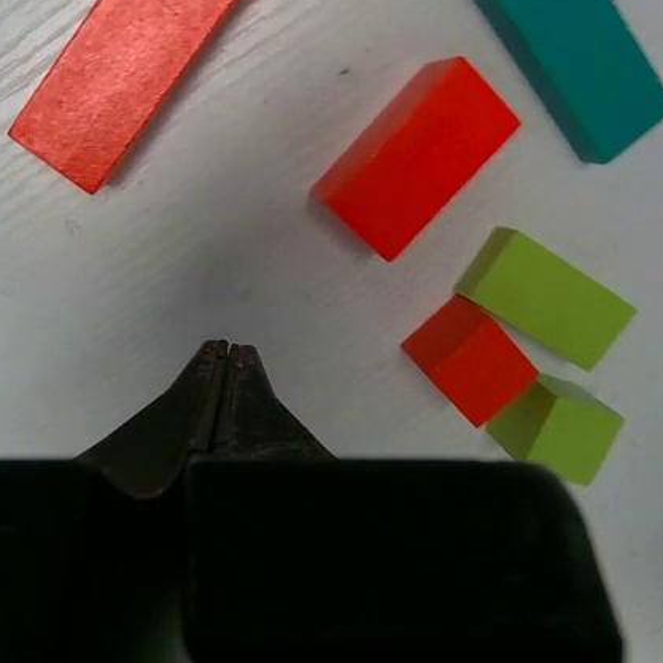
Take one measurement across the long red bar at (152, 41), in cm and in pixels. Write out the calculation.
True span ≈ 2.5 cm
Opposite edges: (97, 2), (188, 66)
Span in the image = √((188 − 97)² + (66 − 2)²) = 111 px
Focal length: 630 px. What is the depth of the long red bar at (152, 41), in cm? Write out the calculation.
Distance = focal length × true span / span in the image = 630 × 2.5 / 111 = 14.2 cm
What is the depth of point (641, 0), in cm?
17.9
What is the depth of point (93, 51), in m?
0.15
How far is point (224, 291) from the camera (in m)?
0.19
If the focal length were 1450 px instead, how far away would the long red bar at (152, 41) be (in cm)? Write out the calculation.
Distance = focal length × true span / span in the image = 1450 × 2.5 / 111 = 32.7 cm
